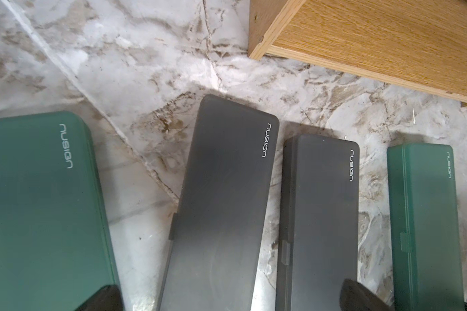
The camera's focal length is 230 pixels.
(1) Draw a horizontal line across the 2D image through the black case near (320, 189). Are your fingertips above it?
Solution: No.
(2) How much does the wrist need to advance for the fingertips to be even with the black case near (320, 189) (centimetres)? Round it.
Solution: Approximately 11 centimetres.
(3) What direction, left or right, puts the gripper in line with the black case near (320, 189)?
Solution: From what I can see, right.
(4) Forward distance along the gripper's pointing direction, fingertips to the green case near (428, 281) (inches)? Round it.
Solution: Around 4 inches forward.
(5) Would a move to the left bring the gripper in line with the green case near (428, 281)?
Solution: No
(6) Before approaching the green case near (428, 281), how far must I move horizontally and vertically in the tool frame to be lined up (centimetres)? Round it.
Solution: Shift 20 centimetres right and 11 centimetres down.
